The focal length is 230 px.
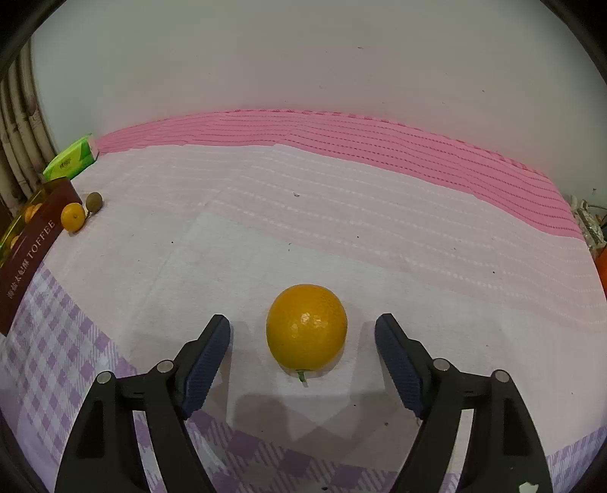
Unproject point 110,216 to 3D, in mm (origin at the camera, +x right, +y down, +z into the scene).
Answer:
(-206, -43, 188)

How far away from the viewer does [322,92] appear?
30.2 cm

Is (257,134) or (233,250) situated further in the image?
(257,134)

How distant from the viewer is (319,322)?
91 millimetres

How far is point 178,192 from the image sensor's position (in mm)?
200

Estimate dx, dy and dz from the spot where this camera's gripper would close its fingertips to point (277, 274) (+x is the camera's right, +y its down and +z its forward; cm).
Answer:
(-1.5, -2.6, 0.9)

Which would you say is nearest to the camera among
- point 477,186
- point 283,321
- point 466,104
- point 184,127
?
point 283,321

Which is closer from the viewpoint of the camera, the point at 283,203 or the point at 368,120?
the point at 283,203

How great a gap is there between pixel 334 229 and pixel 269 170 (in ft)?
0.32

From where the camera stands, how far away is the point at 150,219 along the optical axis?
178mm

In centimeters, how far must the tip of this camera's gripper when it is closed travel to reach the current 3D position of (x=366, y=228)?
8.0

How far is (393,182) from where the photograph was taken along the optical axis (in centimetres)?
19.8

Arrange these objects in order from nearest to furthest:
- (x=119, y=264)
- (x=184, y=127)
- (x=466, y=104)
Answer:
(x=119, y=264) → (x=466, y=104) → (x=184, y=127)

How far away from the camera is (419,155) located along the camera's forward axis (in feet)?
0.77

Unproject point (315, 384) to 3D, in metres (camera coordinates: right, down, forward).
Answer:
(0.007, 0.061, 0.099)

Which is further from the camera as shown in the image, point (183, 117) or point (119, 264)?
point (183, 117)

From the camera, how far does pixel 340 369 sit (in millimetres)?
103

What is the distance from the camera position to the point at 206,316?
0.12 m

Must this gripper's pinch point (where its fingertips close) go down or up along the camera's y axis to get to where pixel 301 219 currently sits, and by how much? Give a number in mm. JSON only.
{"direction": "up", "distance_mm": 63}

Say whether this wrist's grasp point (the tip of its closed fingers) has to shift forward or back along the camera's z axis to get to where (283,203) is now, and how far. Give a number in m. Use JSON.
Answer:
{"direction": "forward", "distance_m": 0.050}

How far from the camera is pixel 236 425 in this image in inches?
3.36

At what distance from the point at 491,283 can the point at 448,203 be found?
0.09 metres

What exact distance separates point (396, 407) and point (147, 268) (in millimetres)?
180

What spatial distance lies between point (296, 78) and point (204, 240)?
31.2cm

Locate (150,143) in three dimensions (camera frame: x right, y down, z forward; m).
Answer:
(-0.259, -0.196, 0.307)

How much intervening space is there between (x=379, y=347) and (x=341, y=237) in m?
0.08

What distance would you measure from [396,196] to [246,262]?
0.14 m
